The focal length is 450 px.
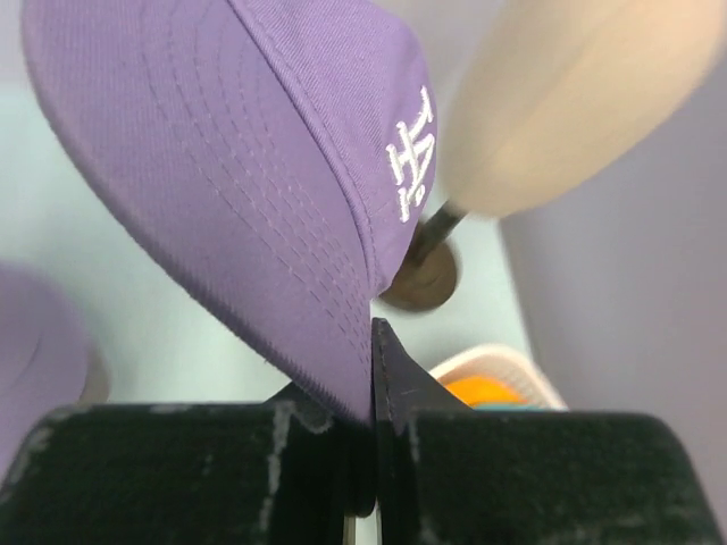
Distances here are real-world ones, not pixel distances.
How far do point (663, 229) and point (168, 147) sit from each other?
59.5 cm

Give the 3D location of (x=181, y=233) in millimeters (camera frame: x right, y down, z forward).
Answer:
(-26, -5, 63)

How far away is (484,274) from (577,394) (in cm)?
22.0

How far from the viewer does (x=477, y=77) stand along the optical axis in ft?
1.054

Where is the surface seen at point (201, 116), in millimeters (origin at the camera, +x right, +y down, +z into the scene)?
(-27, -25, 74)

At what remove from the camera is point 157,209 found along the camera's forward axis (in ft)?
0.199

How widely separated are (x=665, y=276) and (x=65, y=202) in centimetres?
72.8

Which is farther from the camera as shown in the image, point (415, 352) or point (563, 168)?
point (415, 352)

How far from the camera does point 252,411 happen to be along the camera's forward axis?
3.5cm

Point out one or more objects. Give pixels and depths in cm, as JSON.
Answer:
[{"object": "purple cap", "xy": [262, 149], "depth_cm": 8.4}]

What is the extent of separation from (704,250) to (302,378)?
1.816 ft

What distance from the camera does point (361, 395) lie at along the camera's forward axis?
0.082 meters

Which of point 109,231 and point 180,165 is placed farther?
point 109,231

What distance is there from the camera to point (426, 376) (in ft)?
0.310

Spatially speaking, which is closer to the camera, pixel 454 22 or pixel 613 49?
pixel 613 49

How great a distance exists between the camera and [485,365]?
536mm

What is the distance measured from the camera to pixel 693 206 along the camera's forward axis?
1.607 ft

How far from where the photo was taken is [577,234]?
0.647 m
